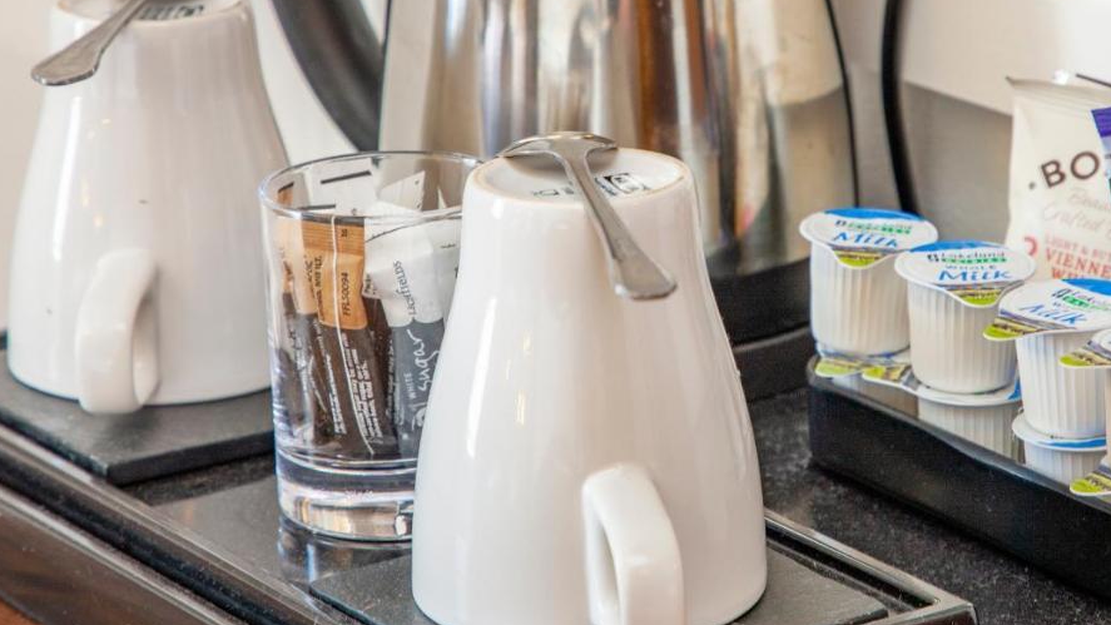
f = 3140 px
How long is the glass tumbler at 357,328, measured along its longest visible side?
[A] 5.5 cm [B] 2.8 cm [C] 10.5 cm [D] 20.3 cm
[C]

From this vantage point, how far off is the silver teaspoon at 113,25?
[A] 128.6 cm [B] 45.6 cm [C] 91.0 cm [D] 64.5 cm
[C]

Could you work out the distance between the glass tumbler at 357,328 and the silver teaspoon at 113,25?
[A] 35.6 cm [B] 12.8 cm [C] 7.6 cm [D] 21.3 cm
[B]

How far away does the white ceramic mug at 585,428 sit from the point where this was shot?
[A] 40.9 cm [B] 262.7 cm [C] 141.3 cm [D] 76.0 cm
[D]

